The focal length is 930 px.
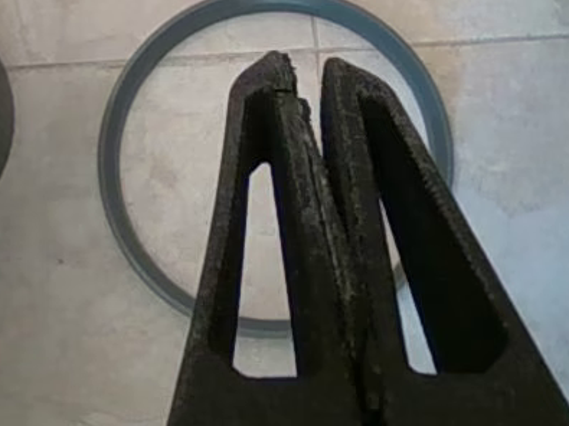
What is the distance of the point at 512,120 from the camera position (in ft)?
2.267

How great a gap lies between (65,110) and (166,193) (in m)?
0.096

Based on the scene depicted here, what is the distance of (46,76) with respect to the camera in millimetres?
668

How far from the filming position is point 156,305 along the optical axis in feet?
2.158

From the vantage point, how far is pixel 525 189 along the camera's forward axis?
0.688 metres

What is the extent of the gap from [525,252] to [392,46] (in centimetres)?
17.8

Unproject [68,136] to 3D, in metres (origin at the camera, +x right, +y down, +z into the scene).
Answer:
(-0.157, -0.057, 0.665)

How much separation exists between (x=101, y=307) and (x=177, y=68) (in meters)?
0.181

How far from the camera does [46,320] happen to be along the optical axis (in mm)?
651

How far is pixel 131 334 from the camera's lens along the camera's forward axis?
25.78 inches

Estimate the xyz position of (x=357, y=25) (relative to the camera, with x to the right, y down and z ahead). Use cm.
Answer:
(5.4, -14.0, 68.2)

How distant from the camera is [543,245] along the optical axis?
0.686 m

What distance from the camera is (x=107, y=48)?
673 millimetres

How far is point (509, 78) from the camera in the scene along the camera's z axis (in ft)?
2.274

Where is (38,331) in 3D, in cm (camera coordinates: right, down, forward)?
(-17.3, 8.2, 65.0)
